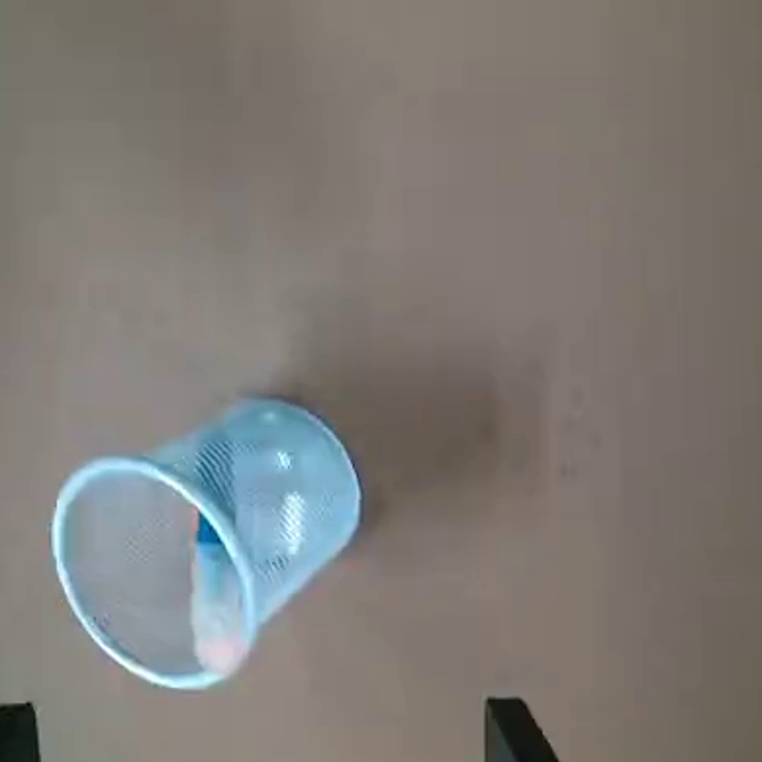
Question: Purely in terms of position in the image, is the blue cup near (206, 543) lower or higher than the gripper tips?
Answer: In the image, the blue cup near (206, 543) appears higher than the gripper tips.

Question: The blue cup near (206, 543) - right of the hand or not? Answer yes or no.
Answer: no

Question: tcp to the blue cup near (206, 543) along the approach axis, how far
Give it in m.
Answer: 0.109 m ahead.

